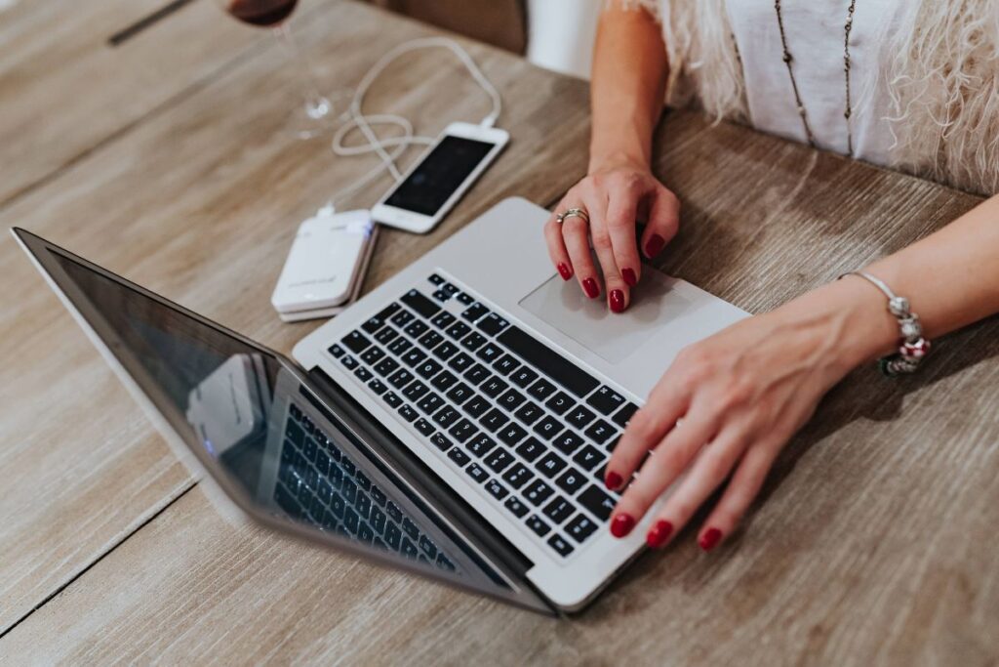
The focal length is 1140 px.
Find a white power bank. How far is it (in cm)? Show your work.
Location: (325, 265)
Opposite edges: (286, 321), (363, 210)
Size in pixels = √((363 - 286)² + (321 - 210)²) = 135 px
Actual size ≈ 9.4 cm
Depth = focal length · actual size / size in pixels = 1140 · 9.4 / 135 = 79.4 cm
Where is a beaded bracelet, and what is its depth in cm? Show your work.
Location: (905, 328)
Opposite edges: (868, 273), (914, 371)
Size in pixels = √((914 - 868)² + (371 - 273)²) = 108 px
Actual size ≈ 5.8 cm
Depth = focal length · actual size / size in pixels = 1140 · 5.8 / 108 = 61.2 cm
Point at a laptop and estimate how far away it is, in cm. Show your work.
Location: (418, 408)
Opposite edges: (118, 373), (622, 428)
Size in pixels = √((622 - 118)² + (428 - 373)²) = 507 px
Actual size ≈ 29.3 cm
Depth = focal length · actual size / size in pixels = 1140 · 29.3 / 507 = 65.9 cm
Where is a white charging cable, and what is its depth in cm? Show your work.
Location: (398, 119)
Opposite edges: (330, 201), (467, 53)
Size in pixels = √((467 - 330)² + (201 - 53)²) = 202 px
Actual size ≈ 16.7 cm
Depth = focal length · actual size / size in pixels = 1140 · 16.7 / 202 = 94.2 cm
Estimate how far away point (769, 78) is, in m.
0.796
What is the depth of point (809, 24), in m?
0.743
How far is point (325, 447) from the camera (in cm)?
65.8
